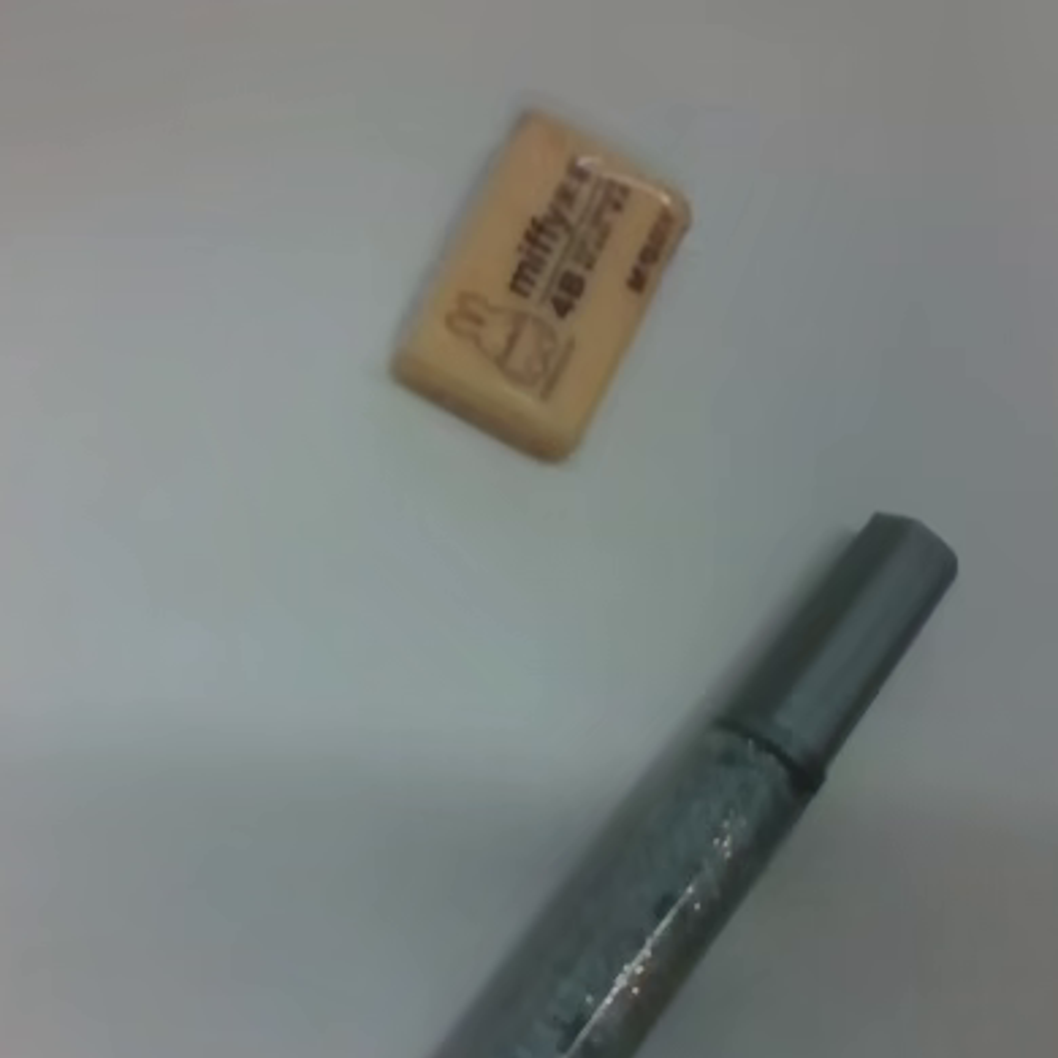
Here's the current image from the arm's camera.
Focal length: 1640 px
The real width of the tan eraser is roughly 2.3 centimeters.
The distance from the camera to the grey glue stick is 17.0 centimeters.
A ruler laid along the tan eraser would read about 3.4 centimeters.
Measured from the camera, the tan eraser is 17.8 centimeters away.
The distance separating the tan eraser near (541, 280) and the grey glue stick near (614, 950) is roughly 7.2 centimeters.
